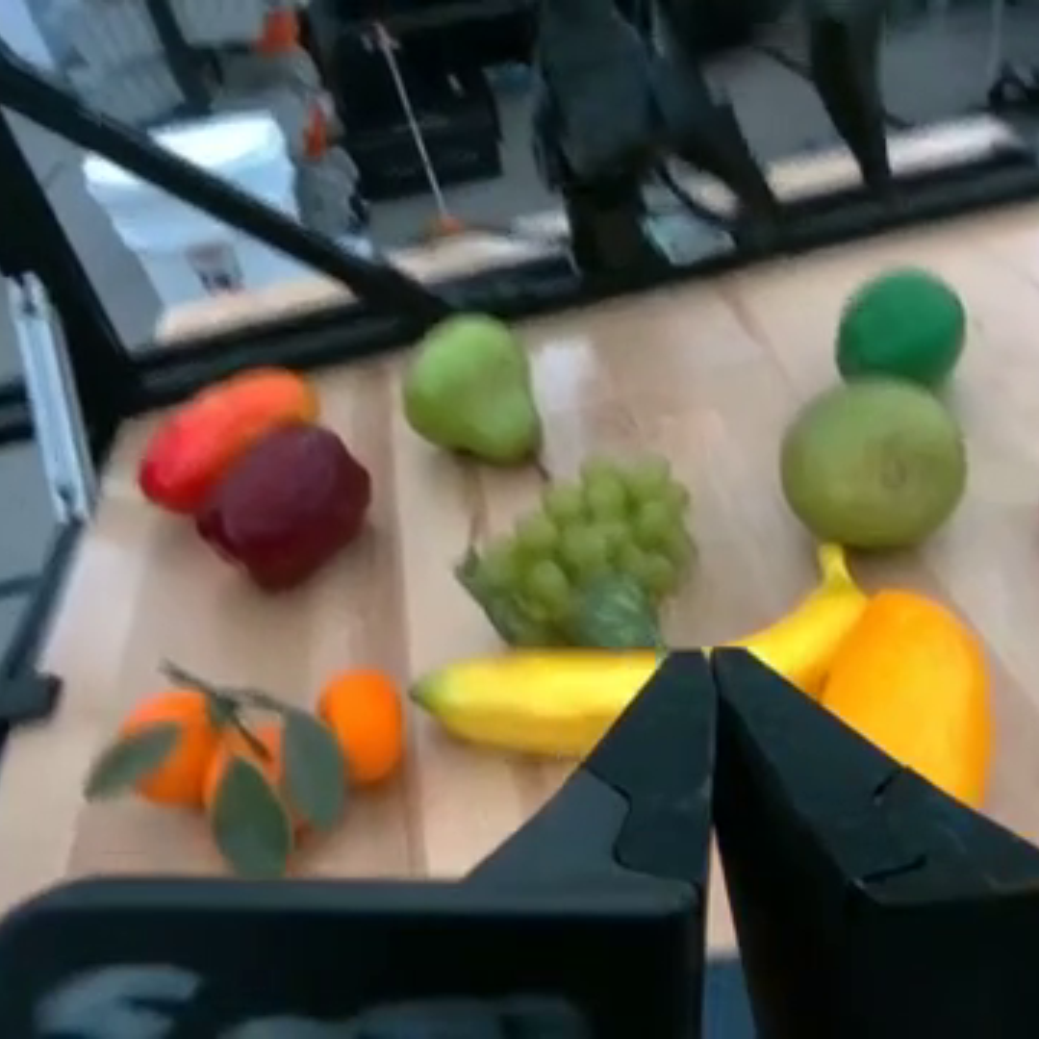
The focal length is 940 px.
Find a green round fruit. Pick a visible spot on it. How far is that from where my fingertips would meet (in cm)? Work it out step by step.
Where the fingertips would meet: at (703, 683), depth ≈ 10.9 cm
Green round fruit: at (875, 460), depth ≈ 39.2 cm
Ahead = object depth − fingertip depth = 39.2 − 10.9 = 28.3 cm
Right of the fingertips ≈ 10.0 cm
Down from the fingertips ≈ -4.5 cm
Distance = √(ahead² + right² + down²) = √(28.3² + 10.0² + (-4.5)²) = 30.4 cm
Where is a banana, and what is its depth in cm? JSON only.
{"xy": [535, 702], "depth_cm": 35.2}
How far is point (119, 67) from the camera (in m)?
2.218
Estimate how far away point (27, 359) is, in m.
0.559
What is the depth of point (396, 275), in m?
0.623
